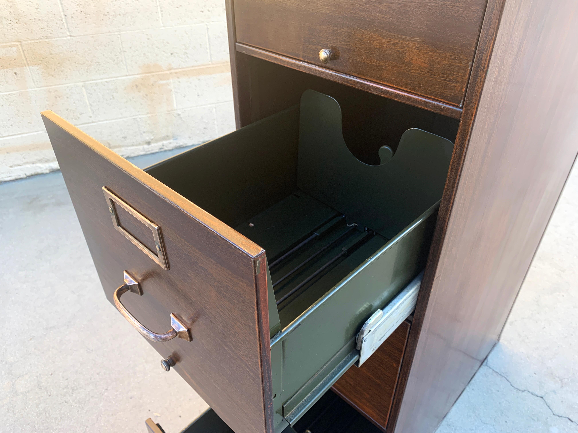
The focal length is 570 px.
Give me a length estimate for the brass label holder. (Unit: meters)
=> 0.101 m
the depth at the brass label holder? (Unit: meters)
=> 0.535 m
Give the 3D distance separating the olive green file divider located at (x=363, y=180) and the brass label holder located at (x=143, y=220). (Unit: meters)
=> 0.387 m
